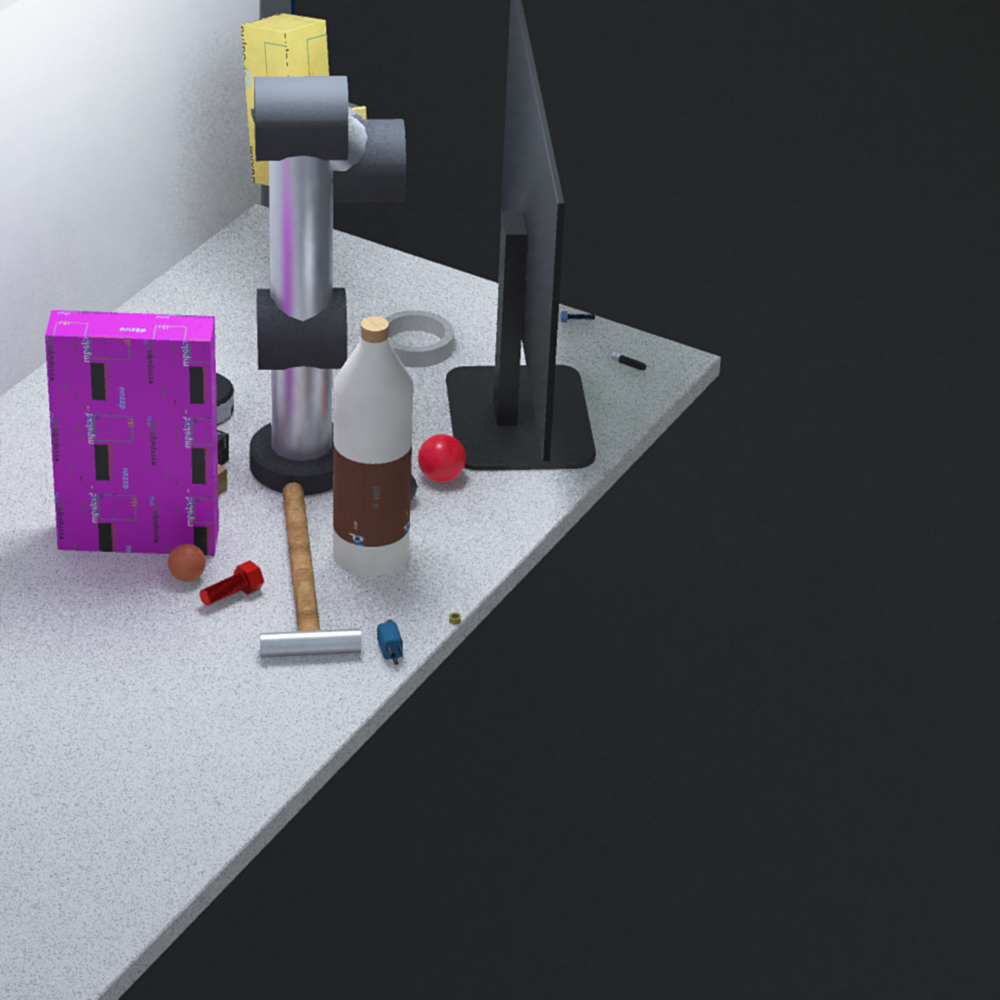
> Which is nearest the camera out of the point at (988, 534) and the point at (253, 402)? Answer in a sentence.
Between the point at (988, 534) and the point at (253, 402), the one closer to the camera is the point at (253, 402).
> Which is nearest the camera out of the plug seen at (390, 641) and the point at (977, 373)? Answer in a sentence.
Between the plug seen at (390, 641) and the point at (977, 373), the one closer to the camera is the plug seen at (390, 641).
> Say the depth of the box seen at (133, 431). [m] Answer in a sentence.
In this image, the depth of the box seen at (133, 431) is roughly 3.3 m.
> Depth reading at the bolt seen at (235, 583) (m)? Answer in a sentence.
Relative to the camera, the bolt seen at (235, 583) sits at a depth of 3.3 m.
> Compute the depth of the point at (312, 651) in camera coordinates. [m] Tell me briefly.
The depth of the point at (312, 651) is 3.3 m.
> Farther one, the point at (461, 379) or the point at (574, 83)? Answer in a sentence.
Checking the point at (461, 379) against the point at (574, 83), the farther from the camera turns out to be the point at (574, 83).
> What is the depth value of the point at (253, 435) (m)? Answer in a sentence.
From the viewpoint of this photo, the point at (253, 435) is 3.6 m away.
